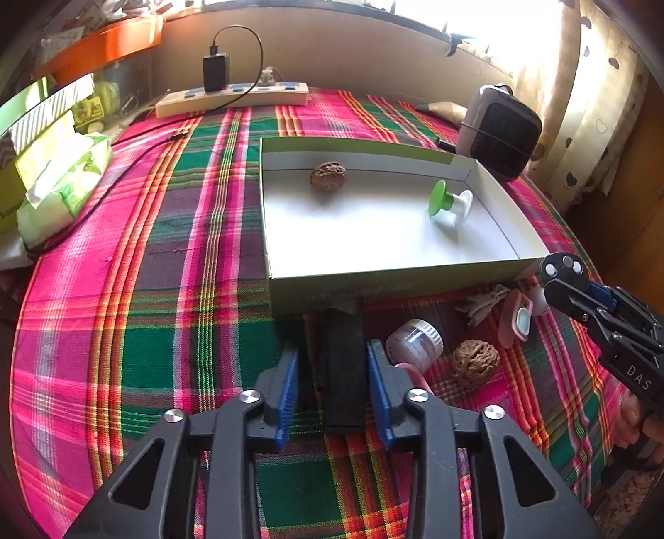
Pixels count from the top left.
How far is the surface at 383,417 located from the plaid tablecloth at 158,315? A rough figure will do.
Answer: Somewhere around 13 cm.
How far is the walnut at 475,357 from where the picture was taken? A rough figure will do.
Answer: 12 cm from the camera.
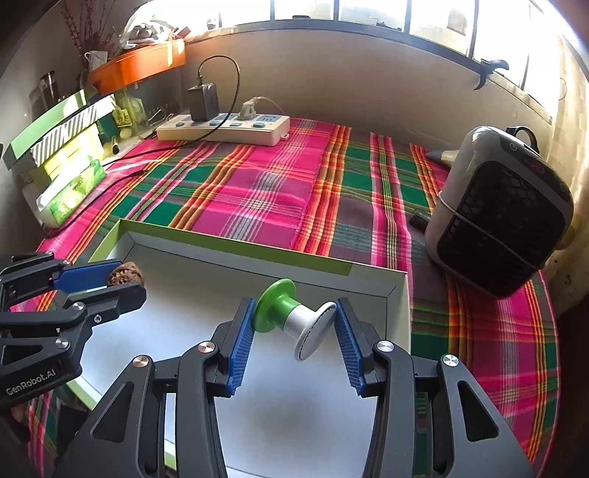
How far is the surface at 173,178 located from the spool at 295,320? A rough figure will do.
Answer: Somewhere around 26 cm.
How far is the spool at 295,320 from where the picture was taken? A rough figure will do.
Answer: 10 cm from the camera.
